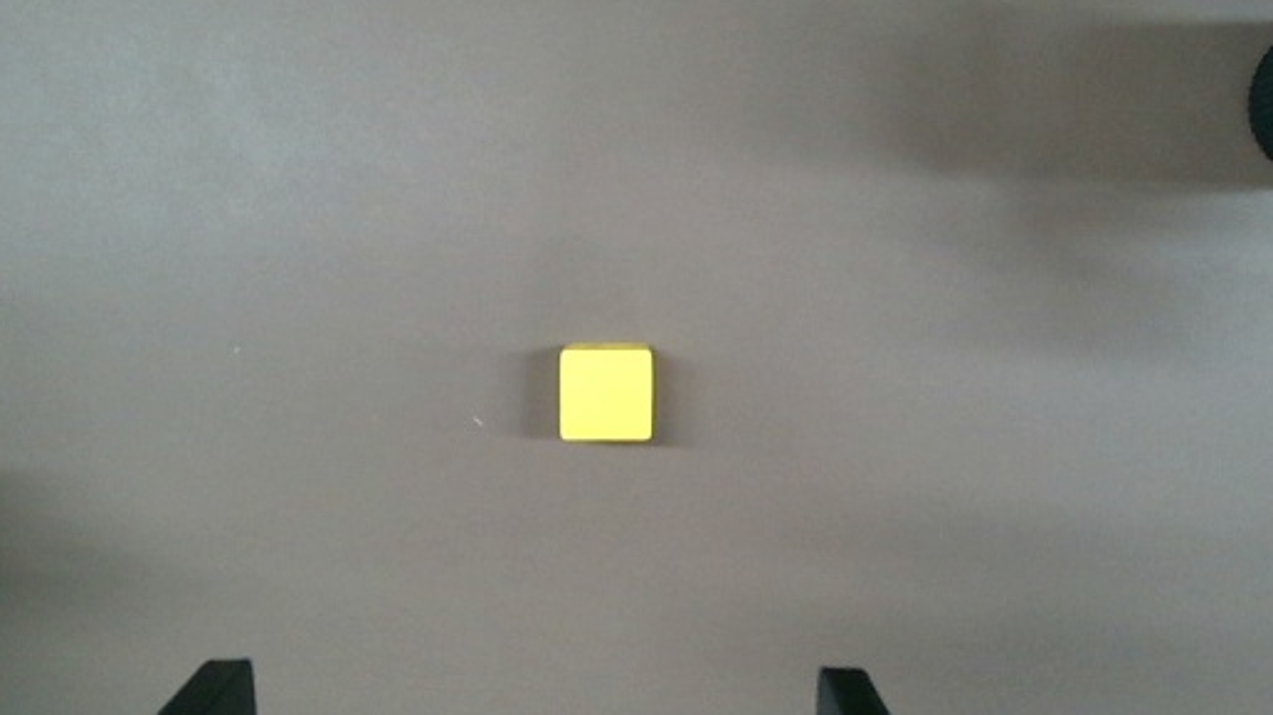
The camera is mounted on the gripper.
Checking: how far is the yellow block near (605, 378) from my camera right now in mm?
518 mm
Please check if the yellow block near (605, 378)'s width goes beyond 83 mm. True or false?
false
